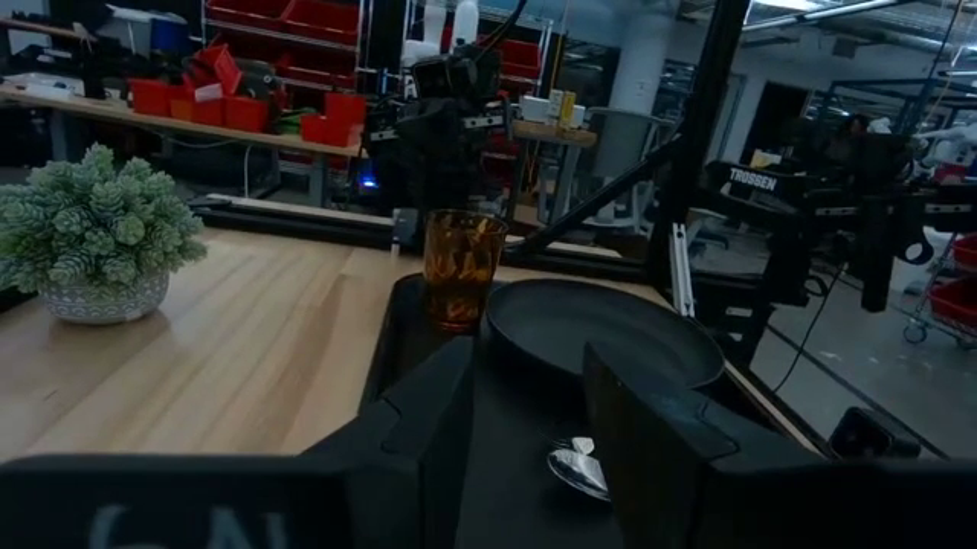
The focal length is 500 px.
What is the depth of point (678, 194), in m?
0.726
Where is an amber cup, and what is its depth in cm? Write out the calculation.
Location: (466, 234)
Endpoints: (444, 328), (469, 212)
Apparent size = √((469 − 444)² + (328 − 212)²) = 119 px
Actual size ≈ 12.7 cm
Depth = focal length × actual size / apparent size = 500 × 12.7 / 119 = 53.4 cm
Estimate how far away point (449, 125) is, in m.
0.542
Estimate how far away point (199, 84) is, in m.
2.187
